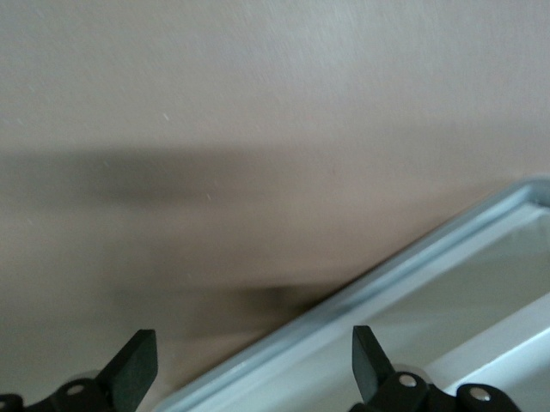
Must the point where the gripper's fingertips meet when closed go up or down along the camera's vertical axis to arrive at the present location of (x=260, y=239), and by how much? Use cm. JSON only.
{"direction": "up", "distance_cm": 4.5}

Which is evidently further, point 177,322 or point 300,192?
point 177,322

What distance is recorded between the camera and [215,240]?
19.2cm

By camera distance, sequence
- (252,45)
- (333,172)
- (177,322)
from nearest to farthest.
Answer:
(252,45) < (333,172) < (177,322)

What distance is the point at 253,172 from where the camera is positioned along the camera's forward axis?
0.180 meters

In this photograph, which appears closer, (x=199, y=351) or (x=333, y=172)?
(x=333, y=172)

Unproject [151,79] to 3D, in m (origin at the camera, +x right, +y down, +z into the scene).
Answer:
(-0.061, -0.063, 0.160)

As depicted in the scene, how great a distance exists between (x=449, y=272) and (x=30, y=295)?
0.246m

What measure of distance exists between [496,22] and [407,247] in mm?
126

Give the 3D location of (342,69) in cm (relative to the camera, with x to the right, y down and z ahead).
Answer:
(3.2, -7.0, 16.6)

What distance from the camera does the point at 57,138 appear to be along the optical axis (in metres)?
0.165

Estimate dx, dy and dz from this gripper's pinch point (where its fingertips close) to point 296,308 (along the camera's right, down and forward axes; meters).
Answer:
(0.022, 0.001, 0.047)

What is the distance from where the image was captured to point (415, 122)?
178 mm

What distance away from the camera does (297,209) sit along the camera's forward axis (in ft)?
0.620

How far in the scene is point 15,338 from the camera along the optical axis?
203mm

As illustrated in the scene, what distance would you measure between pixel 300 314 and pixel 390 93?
14.1 centimetres

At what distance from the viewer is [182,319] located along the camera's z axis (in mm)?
208

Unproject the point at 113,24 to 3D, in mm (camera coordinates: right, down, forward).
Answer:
(-75, -85, 151)

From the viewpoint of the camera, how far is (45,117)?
16.1 centimetres

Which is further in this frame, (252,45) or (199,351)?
(199,351)

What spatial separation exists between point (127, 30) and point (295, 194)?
0.372 feet

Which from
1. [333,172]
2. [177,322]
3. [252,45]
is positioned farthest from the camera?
[177,322]

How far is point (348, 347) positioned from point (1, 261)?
0.207 meters

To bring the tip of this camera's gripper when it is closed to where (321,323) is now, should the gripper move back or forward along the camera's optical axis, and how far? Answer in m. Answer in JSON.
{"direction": "forward", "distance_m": 0.038}

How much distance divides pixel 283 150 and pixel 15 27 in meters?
0.133

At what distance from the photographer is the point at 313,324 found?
20.3 centimetres

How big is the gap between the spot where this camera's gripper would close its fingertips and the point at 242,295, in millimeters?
43
